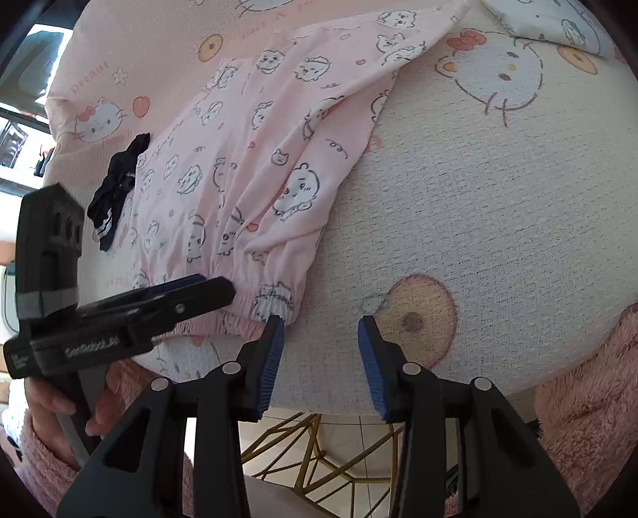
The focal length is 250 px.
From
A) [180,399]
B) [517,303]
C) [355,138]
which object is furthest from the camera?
[355,138]

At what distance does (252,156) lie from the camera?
0.19 metres

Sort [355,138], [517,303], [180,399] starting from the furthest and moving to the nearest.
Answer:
[355,138] → [517,303] → [180,399]

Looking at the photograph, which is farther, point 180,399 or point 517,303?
point 517,303

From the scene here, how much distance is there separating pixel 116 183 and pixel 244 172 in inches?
17.94

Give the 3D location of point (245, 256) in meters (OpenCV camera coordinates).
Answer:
(-0.056, -0.008, 0.183)

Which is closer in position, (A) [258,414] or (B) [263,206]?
(A) [258,414]

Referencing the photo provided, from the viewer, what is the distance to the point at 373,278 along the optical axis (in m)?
0.16

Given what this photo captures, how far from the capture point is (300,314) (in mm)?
181

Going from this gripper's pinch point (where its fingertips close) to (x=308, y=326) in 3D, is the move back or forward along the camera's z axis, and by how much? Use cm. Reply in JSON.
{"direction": "forward", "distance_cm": 4.7}

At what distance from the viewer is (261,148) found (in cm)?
19.3

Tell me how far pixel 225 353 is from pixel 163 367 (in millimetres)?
131

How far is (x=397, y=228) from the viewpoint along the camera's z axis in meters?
0.16

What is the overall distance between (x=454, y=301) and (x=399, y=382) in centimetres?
8.3

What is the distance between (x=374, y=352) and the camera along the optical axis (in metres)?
0.09

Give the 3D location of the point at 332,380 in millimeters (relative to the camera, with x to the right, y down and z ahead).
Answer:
(10, 82, 163)

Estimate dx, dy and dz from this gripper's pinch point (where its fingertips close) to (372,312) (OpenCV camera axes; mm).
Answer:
(35, -6, 28)

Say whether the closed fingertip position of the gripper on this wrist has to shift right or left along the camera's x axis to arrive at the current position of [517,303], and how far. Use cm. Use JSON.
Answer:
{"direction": "right", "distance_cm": 12.4}

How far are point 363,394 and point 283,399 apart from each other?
0.07 m

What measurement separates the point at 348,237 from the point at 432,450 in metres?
0.14

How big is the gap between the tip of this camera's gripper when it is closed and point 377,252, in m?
0.07

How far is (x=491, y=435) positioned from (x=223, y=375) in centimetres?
9.1

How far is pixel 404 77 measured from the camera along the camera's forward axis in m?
0.17

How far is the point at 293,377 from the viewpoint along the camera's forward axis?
177 millimetres

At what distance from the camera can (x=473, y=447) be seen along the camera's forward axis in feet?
0.16

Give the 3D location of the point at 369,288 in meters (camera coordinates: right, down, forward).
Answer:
(0.034, 0.015, 0.161)
